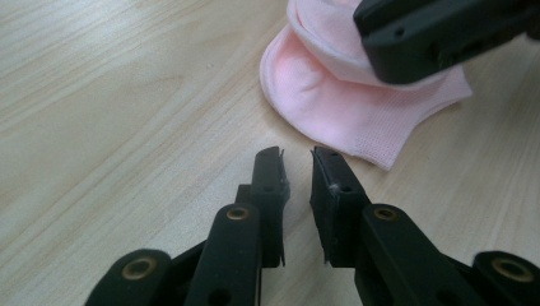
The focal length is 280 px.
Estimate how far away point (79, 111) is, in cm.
12.1
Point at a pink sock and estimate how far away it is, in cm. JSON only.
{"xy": [358, 115], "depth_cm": 13.1}
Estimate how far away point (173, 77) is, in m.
0.133
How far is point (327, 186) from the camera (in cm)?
6.9
